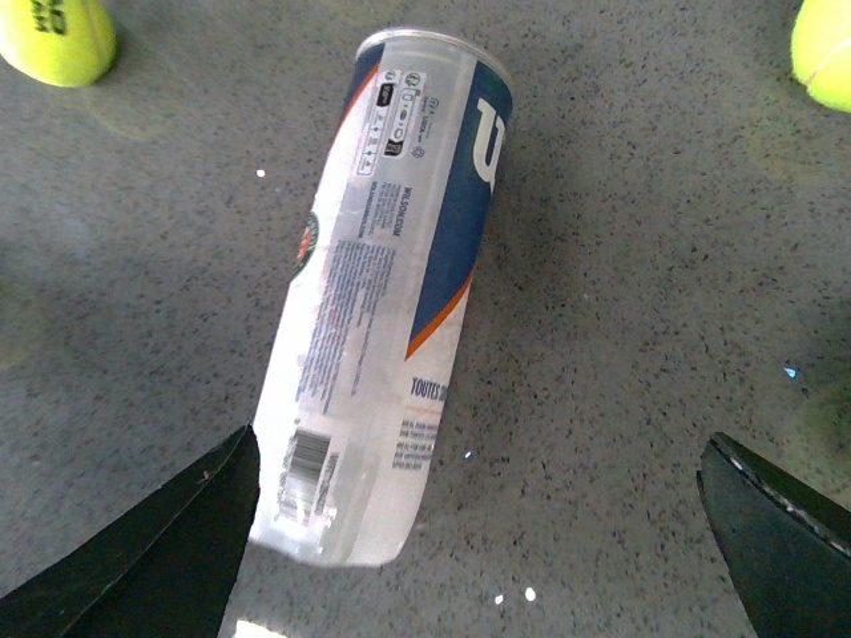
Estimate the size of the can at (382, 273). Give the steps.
Real size: about 20.5 cm
Edge pixels: (312, 564), (440, 33)
Size in the image = sqrt((440 - 312)^2 + (564 - 33)^2) = 546 px
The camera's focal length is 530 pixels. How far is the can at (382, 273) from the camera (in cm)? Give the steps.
Depth = focal length * real size / size in the image = 530 * 20.5 / 546 = 19.9 cm
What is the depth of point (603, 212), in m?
0.254
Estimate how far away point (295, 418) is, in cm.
19.1
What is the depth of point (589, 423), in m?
0.234
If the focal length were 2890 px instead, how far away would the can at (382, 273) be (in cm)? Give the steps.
Depth = focal length * real size / size in the image = 2890 * 20.5 / 546 = 108.5 cm
